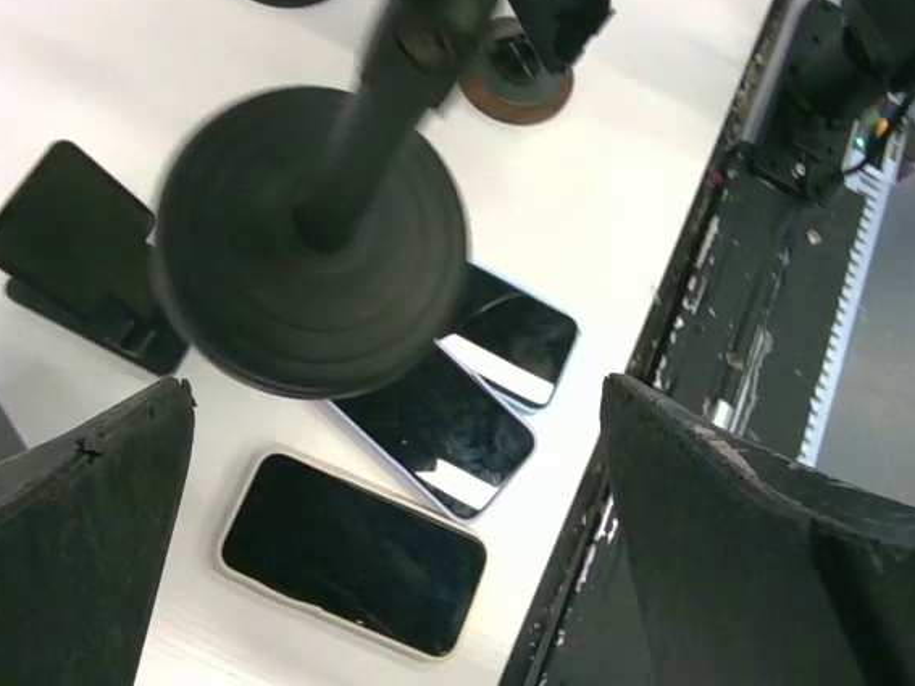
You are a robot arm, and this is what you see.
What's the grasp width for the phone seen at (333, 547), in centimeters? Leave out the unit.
7.1

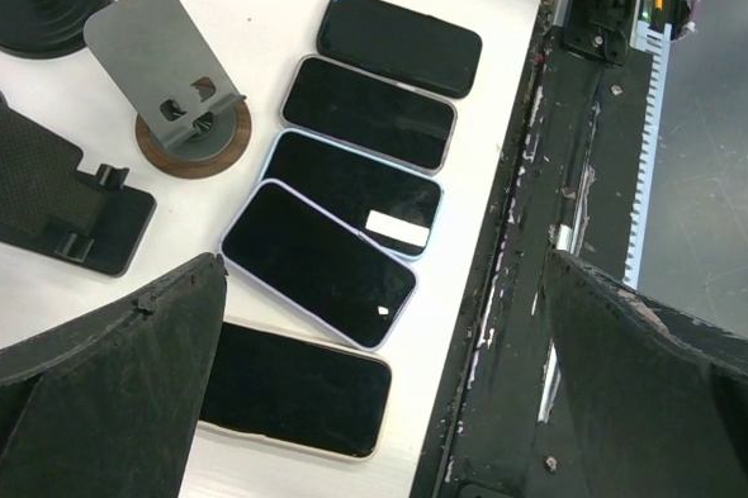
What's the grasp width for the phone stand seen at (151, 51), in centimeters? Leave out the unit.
6.7

